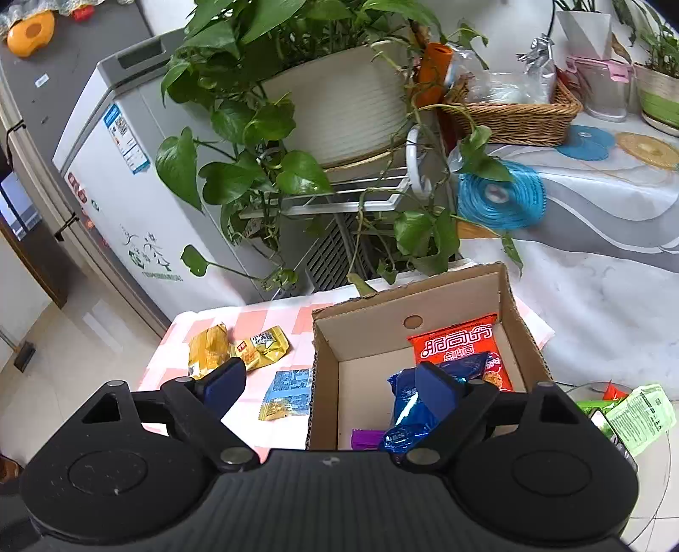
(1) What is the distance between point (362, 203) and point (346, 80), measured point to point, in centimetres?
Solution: 13.1 centimetres
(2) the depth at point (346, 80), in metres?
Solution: 0.267 metres
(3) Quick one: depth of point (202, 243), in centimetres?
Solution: 44.2 centimetres
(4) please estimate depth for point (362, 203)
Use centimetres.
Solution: 30.2 centimetres
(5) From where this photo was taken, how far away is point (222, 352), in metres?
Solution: 0.415 metres
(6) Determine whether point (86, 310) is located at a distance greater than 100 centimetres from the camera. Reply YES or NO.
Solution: YES
